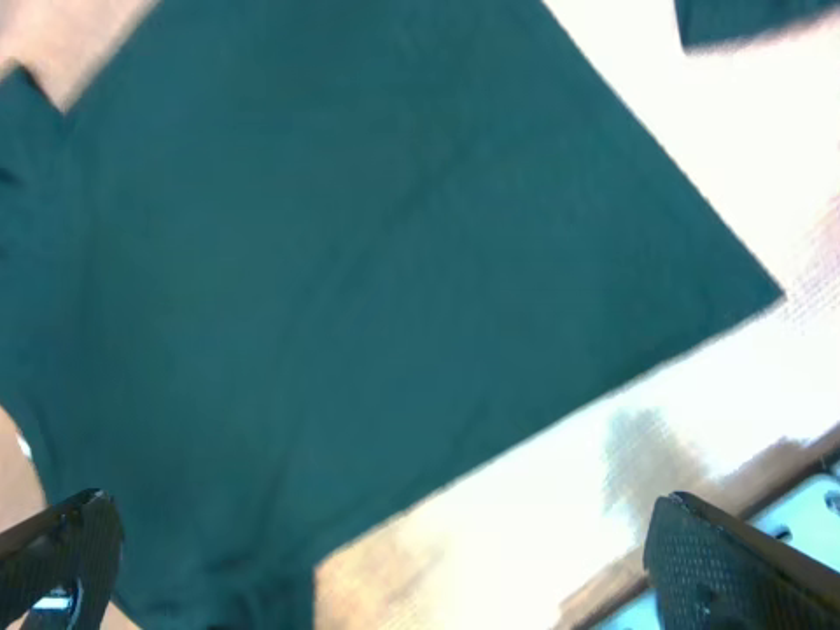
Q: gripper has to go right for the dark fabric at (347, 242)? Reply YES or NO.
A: NO.
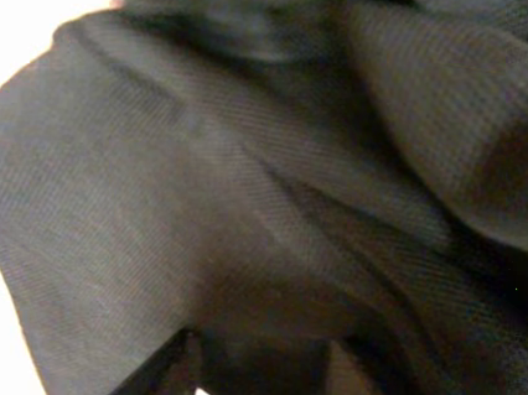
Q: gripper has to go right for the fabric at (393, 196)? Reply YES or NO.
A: YES.
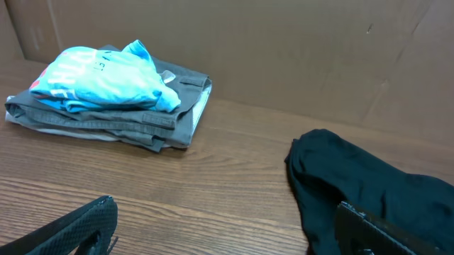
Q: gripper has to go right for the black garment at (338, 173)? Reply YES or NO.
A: YES.
